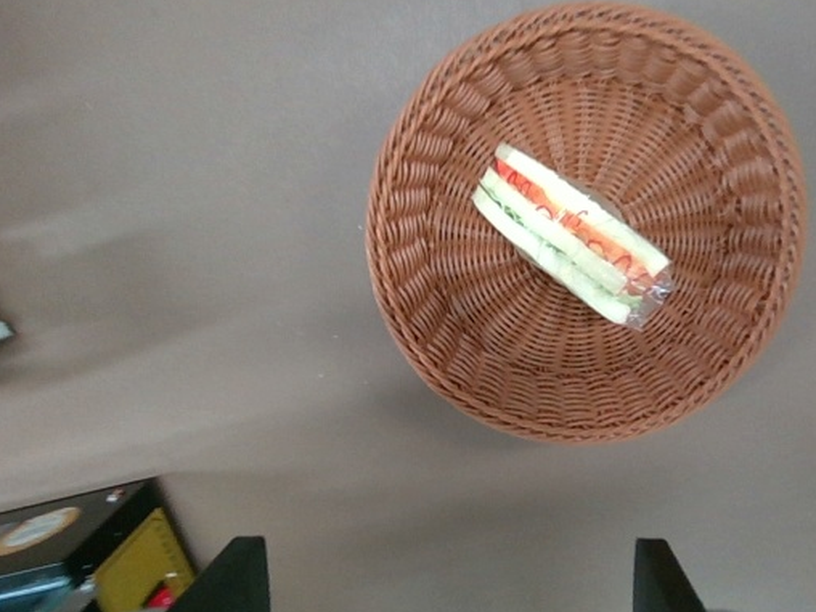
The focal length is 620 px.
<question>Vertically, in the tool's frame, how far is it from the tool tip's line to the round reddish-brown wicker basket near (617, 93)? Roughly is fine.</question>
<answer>Up 7 inches</answer>
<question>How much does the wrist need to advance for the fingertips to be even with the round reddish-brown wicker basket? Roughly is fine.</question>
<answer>12 inches</answer>
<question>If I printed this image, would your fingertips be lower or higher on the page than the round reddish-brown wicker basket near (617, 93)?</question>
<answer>Lower</answer>
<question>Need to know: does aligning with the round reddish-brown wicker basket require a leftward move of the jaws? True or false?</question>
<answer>False</answer>
